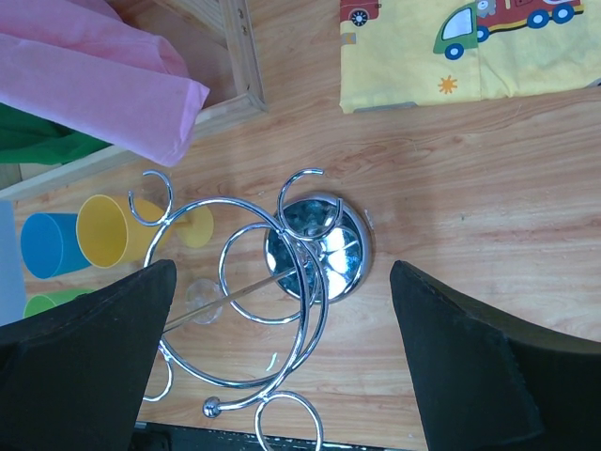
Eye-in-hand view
the point at (575,170) vs the point at (112,27) depth delta: 2.0 inches
the point at (186,33) vs the point at (103,334) depth delta: 17.6 inches
the point at (363,172) vs the point at (60,427) depth delta: 15.0 inches
depth reading for the point at (312,101): 18.9 inches
straight-line distance the point at (103,334) to the point at (60,427): 0.9 inches
